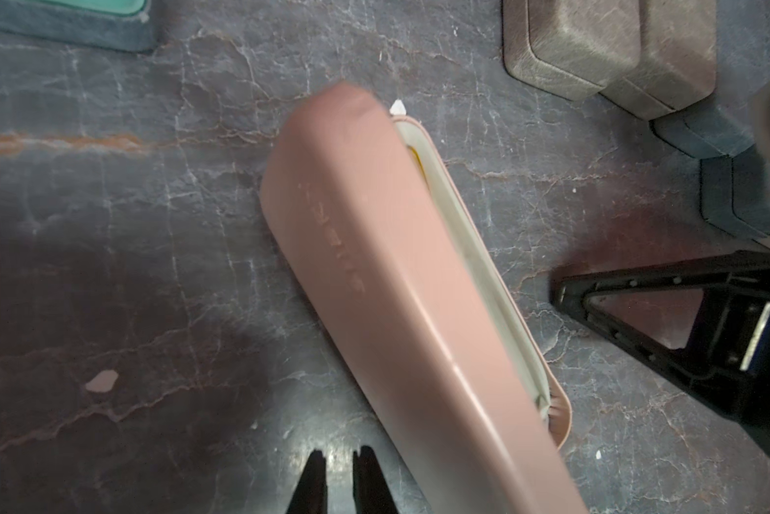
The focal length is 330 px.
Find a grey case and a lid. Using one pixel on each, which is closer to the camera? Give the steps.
Grey case: pixel (569, 27), depth ≈ 15.7 cm
Lid: pixel (445, 362), depth ≈ 6.1 cm
Comparison: 6.1 < 15.7
Closer to the camera: lid
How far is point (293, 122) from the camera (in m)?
0.061
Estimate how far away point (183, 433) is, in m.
0.116
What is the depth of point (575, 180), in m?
0.203
